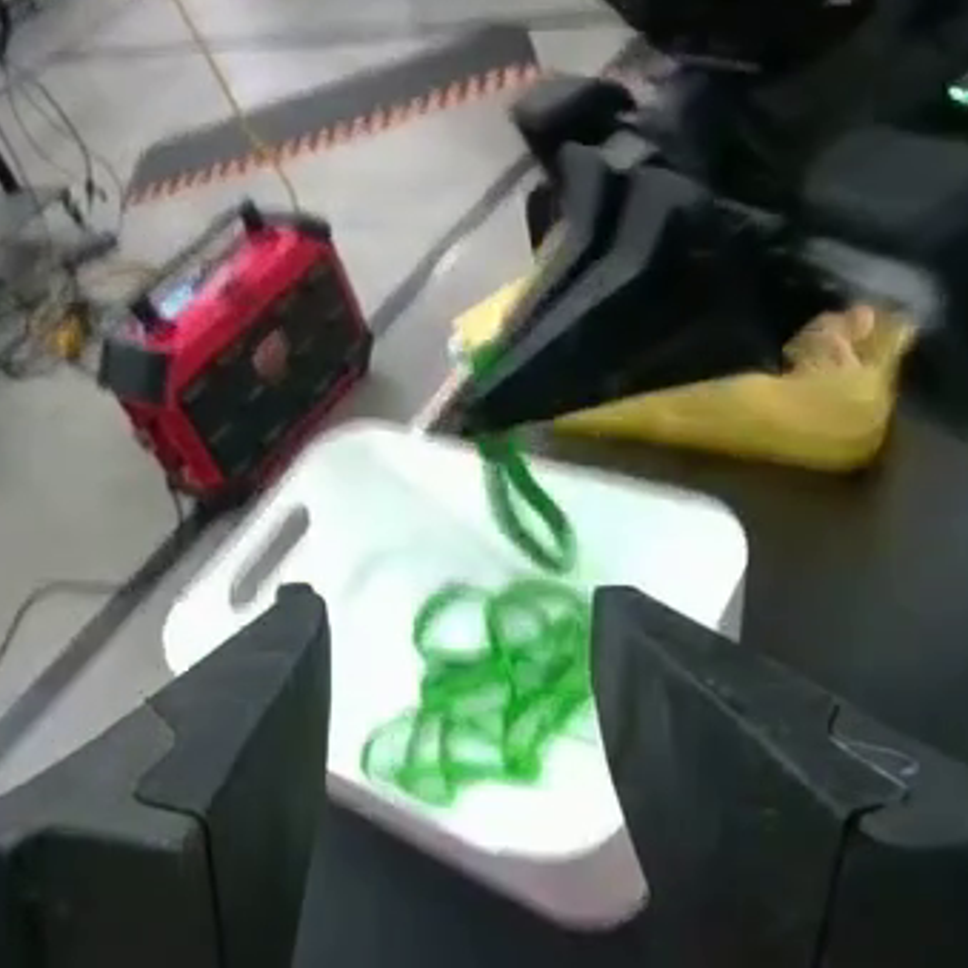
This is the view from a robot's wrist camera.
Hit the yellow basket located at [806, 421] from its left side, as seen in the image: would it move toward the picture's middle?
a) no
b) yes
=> a
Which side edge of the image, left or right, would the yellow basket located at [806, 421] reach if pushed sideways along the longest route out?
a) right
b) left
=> b
